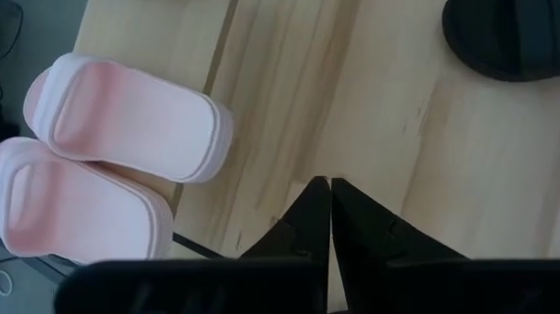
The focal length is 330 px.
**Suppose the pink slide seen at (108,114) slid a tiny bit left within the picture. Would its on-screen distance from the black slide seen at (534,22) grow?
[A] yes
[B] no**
[A] yes

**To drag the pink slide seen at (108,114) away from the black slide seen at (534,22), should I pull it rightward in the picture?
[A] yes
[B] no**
[B] no

